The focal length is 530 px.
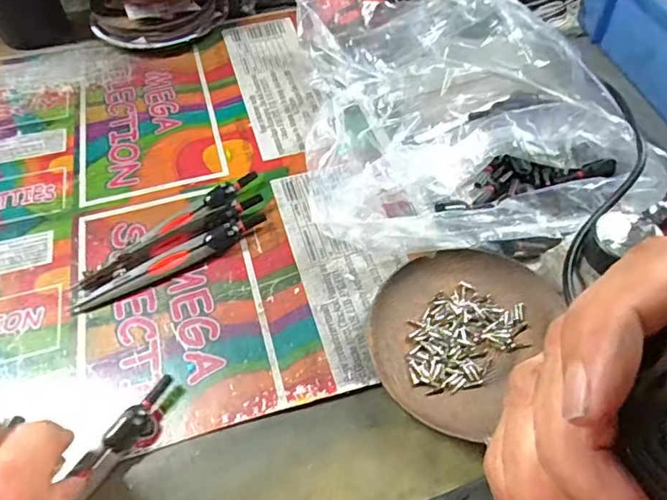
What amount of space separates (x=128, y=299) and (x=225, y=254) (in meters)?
0.065

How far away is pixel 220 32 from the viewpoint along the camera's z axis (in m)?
0.524

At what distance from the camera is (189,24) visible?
51.2 cm

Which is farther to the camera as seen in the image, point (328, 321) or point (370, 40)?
point (370, 40)

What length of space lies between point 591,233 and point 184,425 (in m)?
0.249

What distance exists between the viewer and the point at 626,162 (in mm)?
354

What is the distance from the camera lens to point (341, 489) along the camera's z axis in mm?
260

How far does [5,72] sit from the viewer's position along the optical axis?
19.36 inches

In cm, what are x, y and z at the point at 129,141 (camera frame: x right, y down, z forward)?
(-16.5, -8.7, 42.8)

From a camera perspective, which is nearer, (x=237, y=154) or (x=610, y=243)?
(x=610, y=243)

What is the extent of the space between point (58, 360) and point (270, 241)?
14.3 centimetres

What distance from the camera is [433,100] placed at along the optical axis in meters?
0.429

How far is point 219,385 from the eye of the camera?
0.961 feet

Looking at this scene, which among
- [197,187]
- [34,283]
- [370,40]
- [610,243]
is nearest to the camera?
[610,243]

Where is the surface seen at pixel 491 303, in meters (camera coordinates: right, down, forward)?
(0.094, 0.032, 0.309)

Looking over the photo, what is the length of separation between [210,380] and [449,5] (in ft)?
1.222

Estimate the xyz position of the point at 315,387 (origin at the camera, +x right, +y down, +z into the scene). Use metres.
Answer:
(-0.009, 0.075, 0.288)

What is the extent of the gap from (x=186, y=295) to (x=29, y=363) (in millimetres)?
93

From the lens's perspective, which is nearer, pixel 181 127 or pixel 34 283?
pixel 34 283

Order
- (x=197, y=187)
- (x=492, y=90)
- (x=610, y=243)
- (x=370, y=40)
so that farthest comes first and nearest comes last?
(x=370, y=40)
(x=492, y=90)
(x=197, y=187)
(x=610, y=243)

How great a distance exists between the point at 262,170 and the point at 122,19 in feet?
0.814

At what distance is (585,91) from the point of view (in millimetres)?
394

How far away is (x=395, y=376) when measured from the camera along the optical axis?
0.282 m
